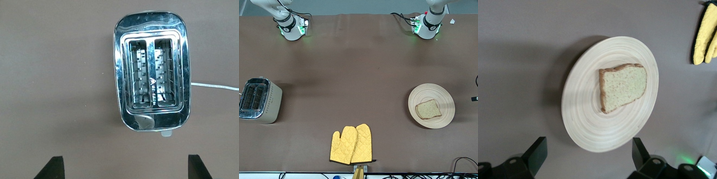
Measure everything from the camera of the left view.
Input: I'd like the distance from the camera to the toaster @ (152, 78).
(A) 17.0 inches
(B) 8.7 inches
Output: (A)
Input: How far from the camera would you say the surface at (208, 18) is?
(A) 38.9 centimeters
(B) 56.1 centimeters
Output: (B)
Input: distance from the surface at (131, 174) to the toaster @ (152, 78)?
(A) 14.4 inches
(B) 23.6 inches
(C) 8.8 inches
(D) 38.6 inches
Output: (A)
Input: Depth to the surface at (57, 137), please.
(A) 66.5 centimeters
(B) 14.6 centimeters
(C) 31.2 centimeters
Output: (A)
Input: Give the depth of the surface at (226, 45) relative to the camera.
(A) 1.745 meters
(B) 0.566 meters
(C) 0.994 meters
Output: (B)
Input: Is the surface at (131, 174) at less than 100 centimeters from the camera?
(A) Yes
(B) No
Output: (A)
